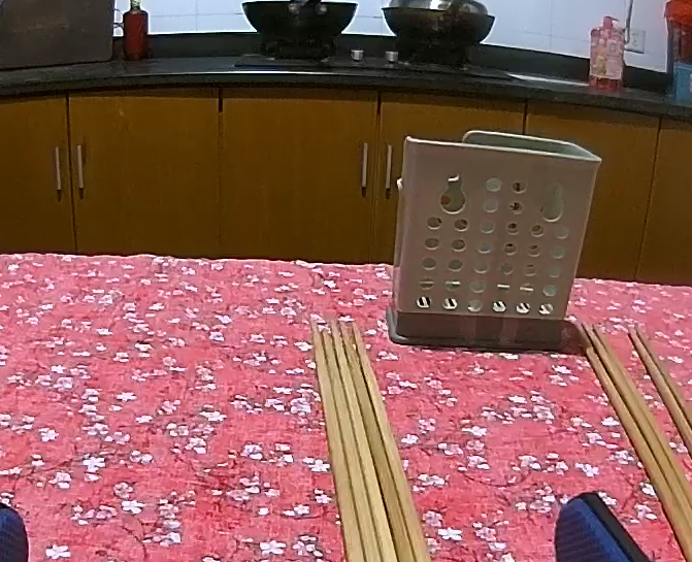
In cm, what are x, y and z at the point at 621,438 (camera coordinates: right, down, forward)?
(16.5, 9.0, 34.4)

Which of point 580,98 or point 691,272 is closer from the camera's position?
point 580,98

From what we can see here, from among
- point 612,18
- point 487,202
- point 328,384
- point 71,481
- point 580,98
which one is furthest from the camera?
point 612,18

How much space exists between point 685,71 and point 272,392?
214.6 cm

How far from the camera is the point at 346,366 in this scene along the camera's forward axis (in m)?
0.402

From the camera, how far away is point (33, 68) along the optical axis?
5.891 ft

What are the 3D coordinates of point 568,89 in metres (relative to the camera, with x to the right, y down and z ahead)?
(0.602, -0.517, 1.586)

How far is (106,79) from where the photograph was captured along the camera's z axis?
1400mm

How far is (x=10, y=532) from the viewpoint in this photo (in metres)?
0.096

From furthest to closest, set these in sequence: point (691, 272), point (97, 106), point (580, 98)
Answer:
1. point (691, 272)
2. point (580, 98)
3. point (97, 106)

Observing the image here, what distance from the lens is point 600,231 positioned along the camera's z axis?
5.478 ft

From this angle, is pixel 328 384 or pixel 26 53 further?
pixel 26 53

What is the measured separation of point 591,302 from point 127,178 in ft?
4.060

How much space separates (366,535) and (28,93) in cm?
148.9

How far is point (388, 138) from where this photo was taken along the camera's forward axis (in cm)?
152.8

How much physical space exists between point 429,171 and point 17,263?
0.389 metres

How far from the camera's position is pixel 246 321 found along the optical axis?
1.511 feet

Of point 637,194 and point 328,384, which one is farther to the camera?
point 637,194

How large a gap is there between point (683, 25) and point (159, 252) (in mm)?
1920

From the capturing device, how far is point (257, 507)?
276 millimetres

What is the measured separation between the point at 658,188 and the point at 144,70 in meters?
1.422

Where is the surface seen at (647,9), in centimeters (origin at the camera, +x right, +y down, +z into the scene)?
(111.7, -100.1, 200.4)

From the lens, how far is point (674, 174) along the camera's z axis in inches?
64.25
